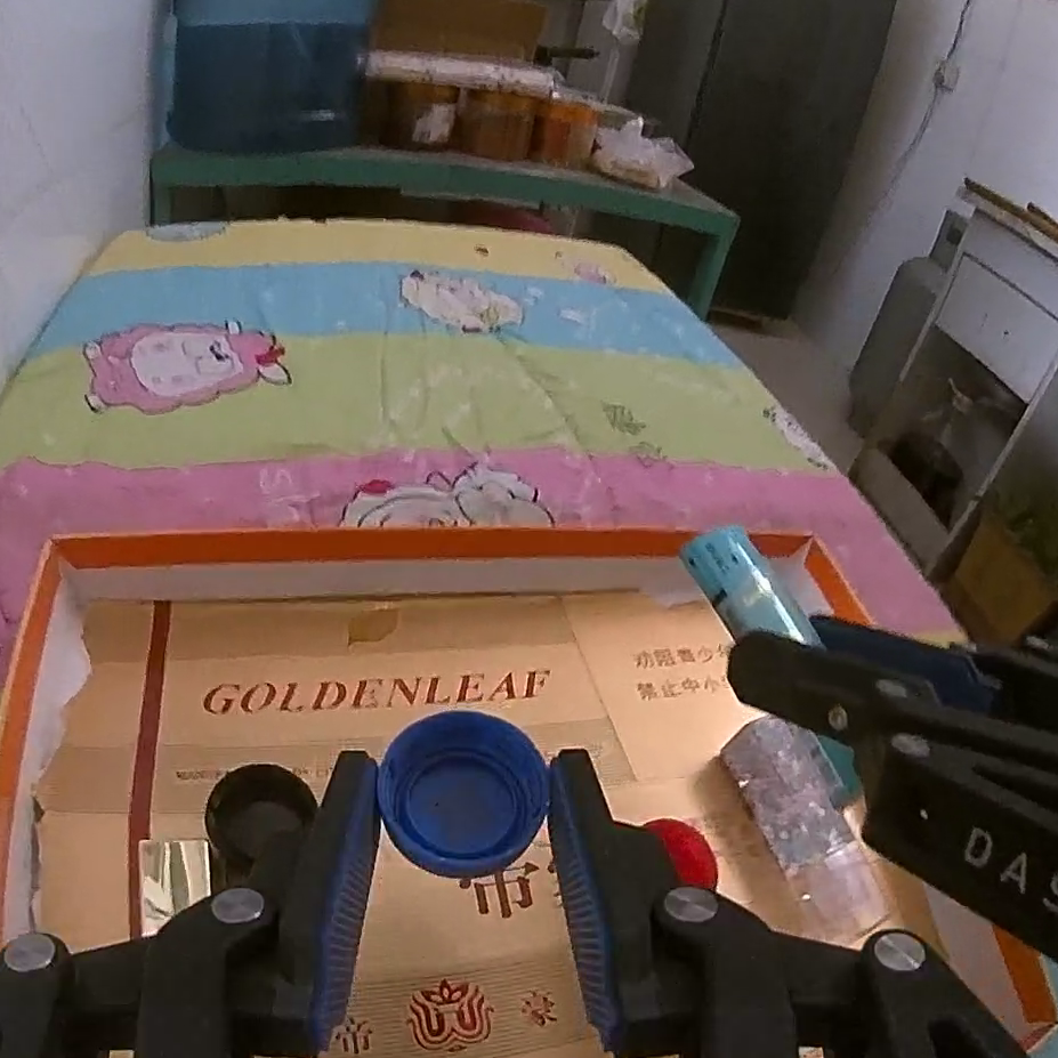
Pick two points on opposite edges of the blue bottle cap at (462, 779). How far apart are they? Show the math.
Physical size ≈ 2.9 cm
Edge pixels: (462, 710), (462, 877)
Size in the image = 877 - 710 = 167 px
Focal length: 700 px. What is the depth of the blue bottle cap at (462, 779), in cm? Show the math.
Depth = focal length * physical size / size in the image = 700 * 2.9 / 167 = 12.2 cm
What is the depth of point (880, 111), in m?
1.51
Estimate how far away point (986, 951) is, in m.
0.17
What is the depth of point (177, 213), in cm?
73.8
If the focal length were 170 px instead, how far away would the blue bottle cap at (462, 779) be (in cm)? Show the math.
Depth = focal length * physical size / size in the image = 170 * 2.9 / 167 = 3.0 cm
